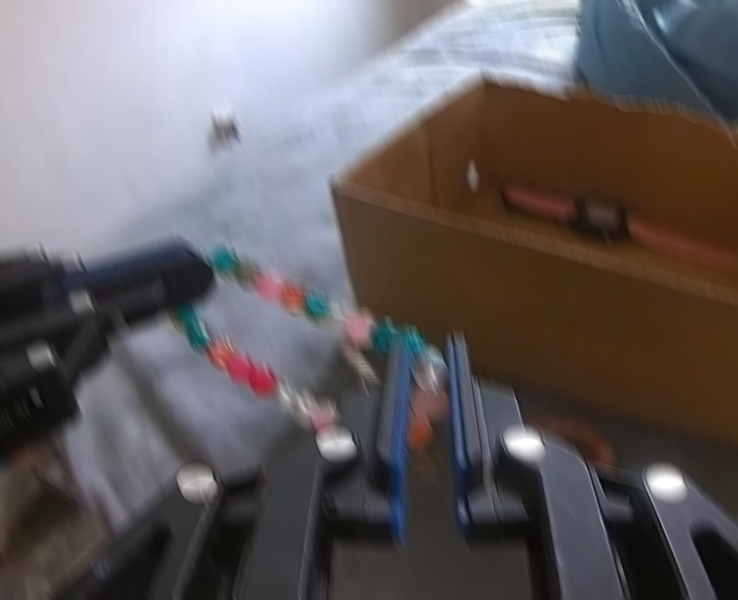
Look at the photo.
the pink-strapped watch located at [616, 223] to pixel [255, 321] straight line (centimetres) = 30.0
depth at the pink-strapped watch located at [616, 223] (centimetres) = 33.5
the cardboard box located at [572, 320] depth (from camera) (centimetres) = 20.1
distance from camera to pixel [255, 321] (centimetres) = 33.3
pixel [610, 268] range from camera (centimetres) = 16.9
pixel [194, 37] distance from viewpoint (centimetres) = 113.6
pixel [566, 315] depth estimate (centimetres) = 20.2
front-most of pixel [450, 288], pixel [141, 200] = pixel [450, 288]
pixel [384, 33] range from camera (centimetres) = 173.6
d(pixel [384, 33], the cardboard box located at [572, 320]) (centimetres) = 192.3
